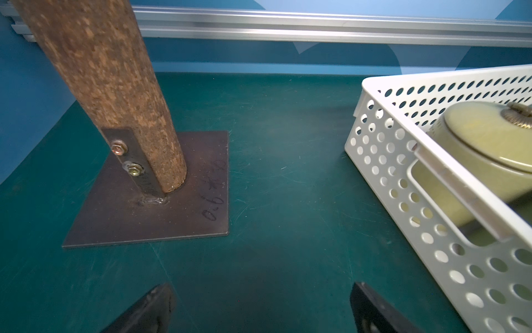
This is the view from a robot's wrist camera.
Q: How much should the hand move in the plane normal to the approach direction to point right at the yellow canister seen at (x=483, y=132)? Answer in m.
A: right by 0.153 m, up by 0.057 m
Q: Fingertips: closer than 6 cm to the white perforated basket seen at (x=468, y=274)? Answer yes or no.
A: no
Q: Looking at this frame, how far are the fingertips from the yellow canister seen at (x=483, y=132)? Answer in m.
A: 0.177 m
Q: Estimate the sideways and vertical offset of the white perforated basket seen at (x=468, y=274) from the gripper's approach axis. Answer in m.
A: right by 0.139 m, down by 0.022 m
